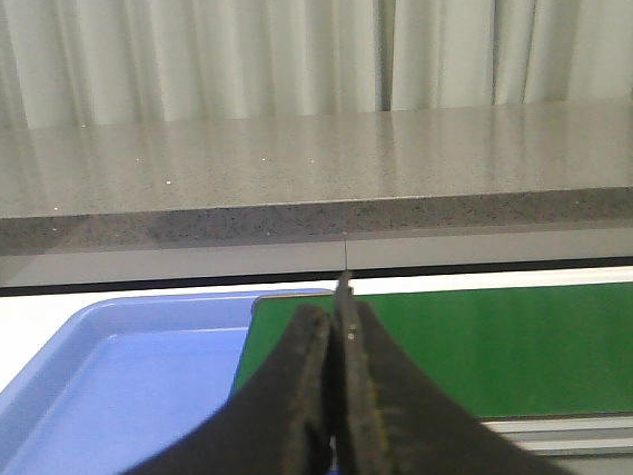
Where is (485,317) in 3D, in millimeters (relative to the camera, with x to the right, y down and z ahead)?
(122, 58, 396)

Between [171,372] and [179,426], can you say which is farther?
[171,372]

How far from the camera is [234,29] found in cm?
104.0

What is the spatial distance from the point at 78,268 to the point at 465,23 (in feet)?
2.611

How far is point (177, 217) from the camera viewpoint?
60.8cm

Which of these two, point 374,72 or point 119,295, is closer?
point 119,295

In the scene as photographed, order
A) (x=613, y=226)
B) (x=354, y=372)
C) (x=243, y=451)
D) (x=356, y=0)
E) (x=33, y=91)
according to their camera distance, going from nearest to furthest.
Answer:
(x=243, y=451) < (x=354, y=372) < (x=613, y=226) < (x=356, y=0) < (x=33, y=91)

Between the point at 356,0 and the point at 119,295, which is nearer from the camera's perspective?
the point at 119,295

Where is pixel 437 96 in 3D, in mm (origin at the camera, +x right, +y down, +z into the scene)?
(240, -279, 1064)

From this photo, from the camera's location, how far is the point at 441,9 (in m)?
1.004

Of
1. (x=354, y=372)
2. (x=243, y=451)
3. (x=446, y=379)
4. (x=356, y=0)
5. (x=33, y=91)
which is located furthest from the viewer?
(x=33, y=91)

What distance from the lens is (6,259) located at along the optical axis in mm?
635

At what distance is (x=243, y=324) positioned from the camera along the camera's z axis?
538 millimetres

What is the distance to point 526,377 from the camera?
1.083 ft

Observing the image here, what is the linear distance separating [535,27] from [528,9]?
3.6 centimetres

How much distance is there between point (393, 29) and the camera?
1037mm

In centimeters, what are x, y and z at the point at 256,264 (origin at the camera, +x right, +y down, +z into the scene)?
(-6.9, 3.1, 63.1)

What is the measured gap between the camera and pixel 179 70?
1080 mm

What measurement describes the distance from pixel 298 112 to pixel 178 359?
2.314 feet

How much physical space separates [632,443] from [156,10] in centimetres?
103.1

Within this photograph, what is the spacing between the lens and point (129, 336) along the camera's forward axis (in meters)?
0.542

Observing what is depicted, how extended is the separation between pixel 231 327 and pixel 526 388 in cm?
29.8

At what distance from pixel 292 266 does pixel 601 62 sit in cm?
80.1
